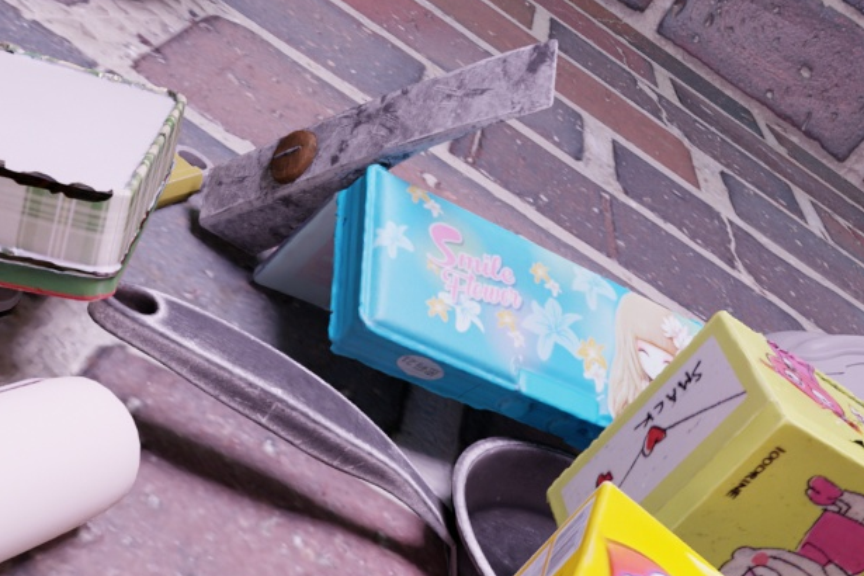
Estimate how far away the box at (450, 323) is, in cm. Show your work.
Endpoints: (297, 233), (637, 397)
Physical span ≈ 19.5 cm
Span in the image = sqrt((637 - 297)^2 + (397 - 233)^2) = 377 px
Focal length ≈ 1290 px
Depth = focal length * physical span / span in the image = 1290 * 19.5 / 377 = 66.7 cm
